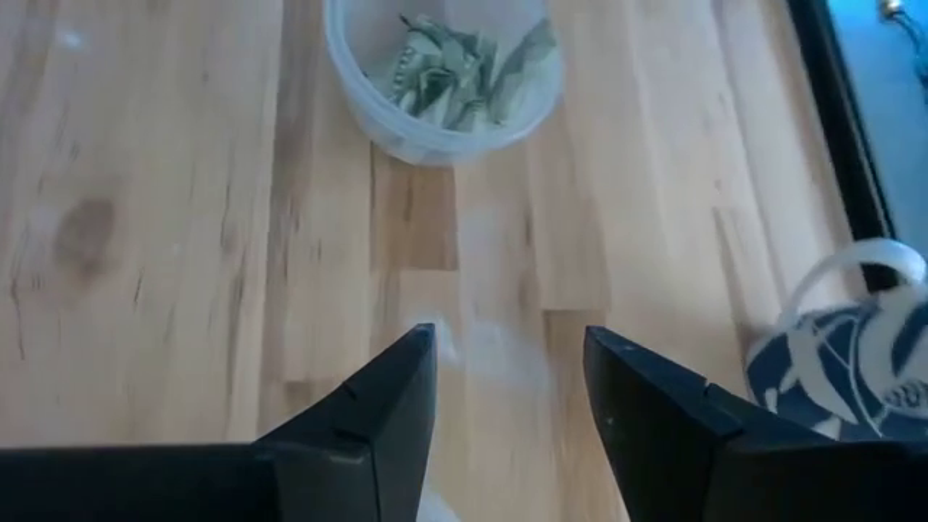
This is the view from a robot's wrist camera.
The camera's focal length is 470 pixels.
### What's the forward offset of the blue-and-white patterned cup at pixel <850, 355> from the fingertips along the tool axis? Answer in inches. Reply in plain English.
3.7 inches ahead.

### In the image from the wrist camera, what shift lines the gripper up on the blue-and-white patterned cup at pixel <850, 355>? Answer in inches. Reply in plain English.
Slide 6.6 inches to the right and 2.5 inches down.

